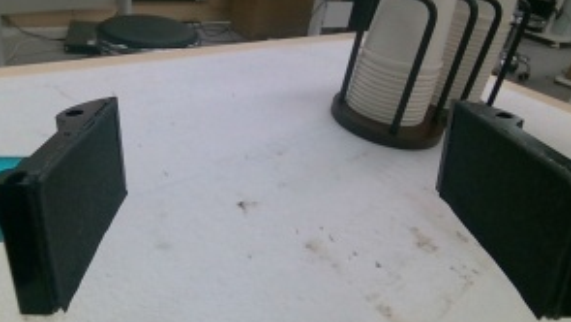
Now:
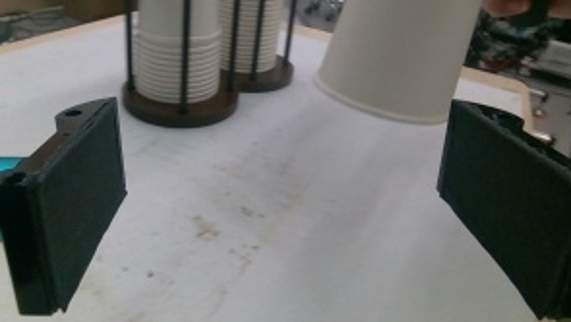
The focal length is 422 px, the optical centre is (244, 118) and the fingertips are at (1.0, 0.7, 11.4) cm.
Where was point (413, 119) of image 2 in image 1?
out of view
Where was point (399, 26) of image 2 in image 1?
out of view
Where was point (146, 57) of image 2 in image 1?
[367, 75]
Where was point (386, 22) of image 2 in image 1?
out of view
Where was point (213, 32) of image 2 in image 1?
[438, 64]
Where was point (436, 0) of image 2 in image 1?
out of view
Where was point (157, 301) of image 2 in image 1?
[388, 289]
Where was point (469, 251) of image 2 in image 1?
out of view
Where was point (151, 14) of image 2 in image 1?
[382, 37]
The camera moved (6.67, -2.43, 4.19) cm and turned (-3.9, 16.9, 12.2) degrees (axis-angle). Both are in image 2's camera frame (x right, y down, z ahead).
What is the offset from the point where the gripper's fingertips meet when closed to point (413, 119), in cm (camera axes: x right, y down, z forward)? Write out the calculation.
In image 1: out of view, so can't triangulate
Depth by eye ≈ 19.5 cm
Right of the camera = (x - centre x) * depth / focal length = (413 - 244) * 19.5 / 422 = 7.8 cm
Down from the camera = (y - centre y) * depth / focal length = (119 - 118) * 19.5 / 422 = 0.0 cm
From the fingertips = (right, down, depth) - fingertips = (7.8, 0.0, 19.5) - (1.0, 0.7, 11.4) = (6.8, -0.7, 8.1) cm
Between the fingers? no
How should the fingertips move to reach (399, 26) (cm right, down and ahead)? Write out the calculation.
In image 1: out of view, so can't triangulate
Depth by eye ≈ 18.5 cm
Right of the camera = (x - centre x) * depth / focal length = (399 - 244) * 18.5 / 422 = 6.8 cm
Down from the camera = (y - centre y) * depth / focal length = (26 - 118) * 18.5 / 422 = -4.0 cm
From the fingertips = (right, down, depth) - fingertips = (6.8, -4.0, 18.5) - (1.0, 0.7, 11.4) = (5.8, -4.7, 7.1) cm
Between the fingers? no
